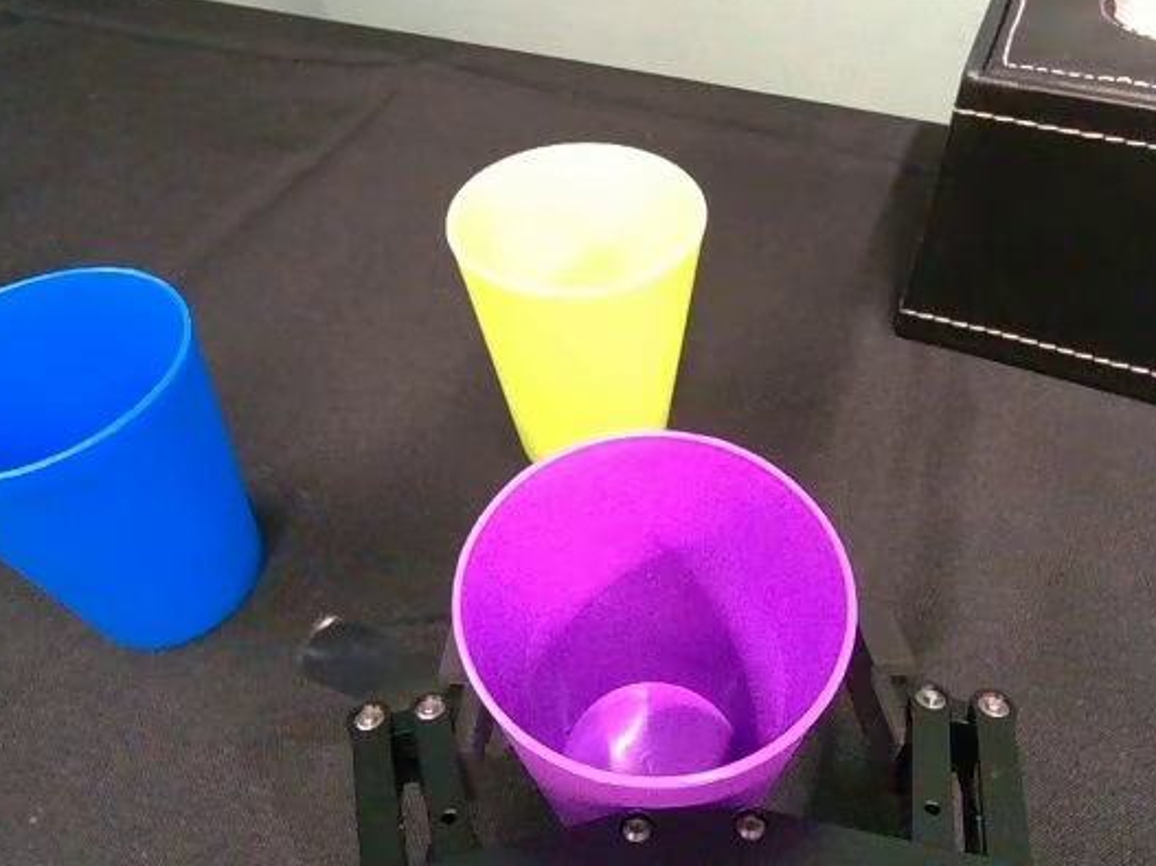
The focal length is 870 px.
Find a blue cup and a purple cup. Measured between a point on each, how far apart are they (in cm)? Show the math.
Blue cup: at (71, 452), depth: about 16.0 cm
Purple cup: at (650, 601), depth: about 18.1 cm
Gap across the image: about 11.4 cm
Depth gap = 18.1 - 16.0 = 2.1 cm
Distance = sqrt(gap across the image^2 + depth gap^2) = sqrt(11.4^2 + 2.1^2) = 11.6 cm
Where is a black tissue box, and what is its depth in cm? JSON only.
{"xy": [1135, 187], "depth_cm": 22.8}
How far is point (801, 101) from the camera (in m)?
0.41
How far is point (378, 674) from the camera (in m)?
0.21
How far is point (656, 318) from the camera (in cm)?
20.7
